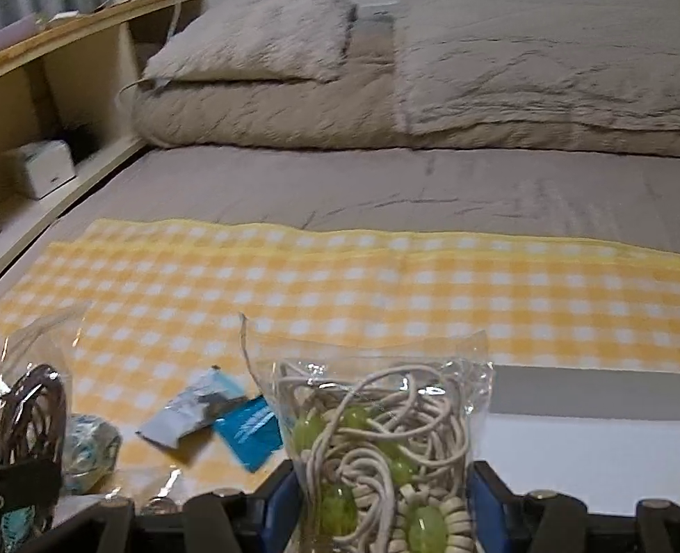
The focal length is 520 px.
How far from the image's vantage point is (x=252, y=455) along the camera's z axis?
0.390 m

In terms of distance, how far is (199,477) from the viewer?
38.2 cm

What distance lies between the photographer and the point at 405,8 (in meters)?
0.964

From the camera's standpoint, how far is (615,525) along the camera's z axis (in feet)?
0.245

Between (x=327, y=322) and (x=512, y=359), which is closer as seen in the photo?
(x=512, y=359)

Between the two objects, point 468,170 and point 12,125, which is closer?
point 468,170

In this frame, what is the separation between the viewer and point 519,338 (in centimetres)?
45.0

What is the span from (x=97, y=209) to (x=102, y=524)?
83.2cm

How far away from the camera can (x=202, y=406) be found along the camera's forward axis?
1.379 feet

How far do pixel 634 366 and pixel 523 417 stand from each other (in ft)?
0.403

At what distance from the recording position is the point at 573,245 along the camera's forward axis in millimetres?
549

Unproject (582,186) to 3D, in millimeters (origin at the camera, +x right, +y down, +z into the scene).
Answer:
(340, -136, 675)

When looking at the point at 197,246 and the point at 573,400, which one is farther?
the point at 197,246

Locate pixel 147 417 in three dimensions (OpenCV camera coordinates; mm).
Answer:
(-180, 124, 441)

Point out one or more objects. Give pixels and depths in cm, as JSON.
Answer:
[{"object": "white tray", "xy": [656, 452], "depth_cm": 32.0}, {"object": "beaded bag", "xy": [384, 486], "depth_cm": 12.3}, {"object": "yellow checked cloth", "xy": [447, 284], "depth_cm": 53.0}]

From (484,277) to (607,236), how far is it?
0.179m

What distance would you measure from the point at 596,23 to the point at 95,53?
3.243ft

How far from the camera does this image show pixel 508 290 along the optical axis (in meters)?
0.506
